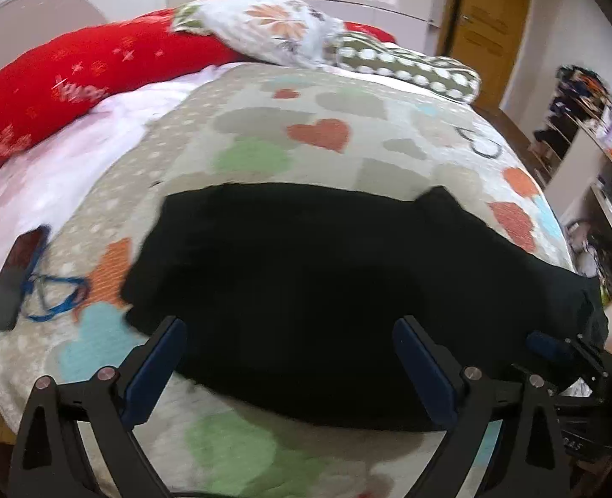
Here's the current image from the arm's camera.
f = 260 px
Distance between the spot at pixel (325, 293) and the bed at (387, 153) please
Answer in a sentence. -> The distance of the spot at pixel (325, 293) from the bed at (387, 153) is about 23.6 centimetres.
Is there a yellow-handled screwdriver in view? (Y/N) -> N
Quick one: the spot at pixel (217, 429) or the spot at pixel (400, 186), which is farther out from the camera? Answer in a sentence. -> Of the spot at pixel (400, 186) and the spot at pixel (217, 429), the one with the larger depth is the spot at pixel (400, 186).
